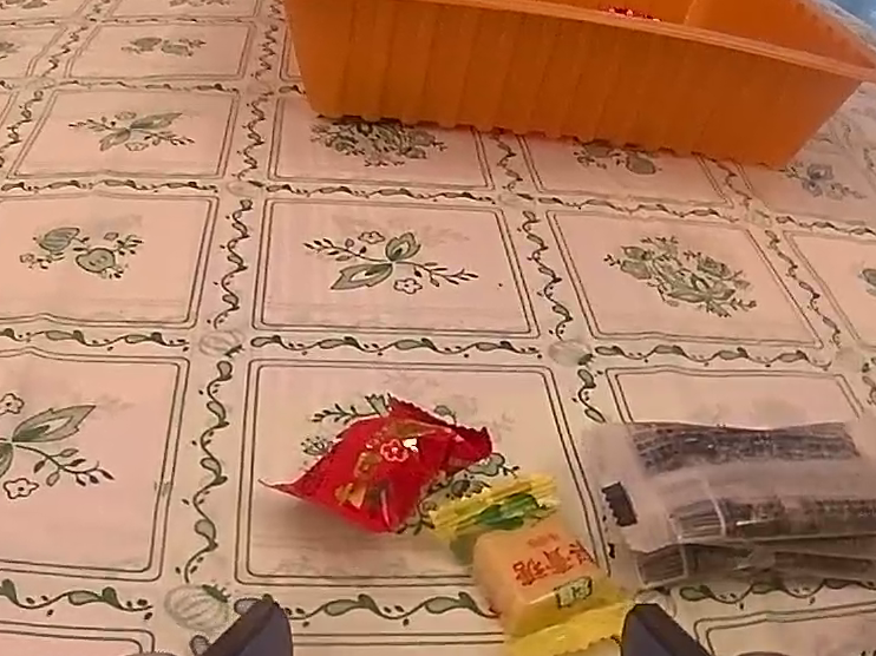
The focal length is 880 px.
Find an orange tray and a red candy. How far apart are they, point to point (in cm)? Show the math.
Orange tray: pixel (734, 67), depth ≈ 32.6 cm
Red candy: pixel (380, 466), depth ≈ 19.4 cm
Gap in the image plane ≈ 19.8 cm
Depth gap = 32.6 − 19.4 = 13.2 cm
Total distance = √(gap in the image plane² + depth gap²) = √(19.8² + 13.2²) = 23.8 cm
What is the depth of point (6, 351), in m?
0.23
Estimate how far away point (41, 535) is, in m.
0.19
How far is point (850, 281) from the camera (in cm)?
32.2
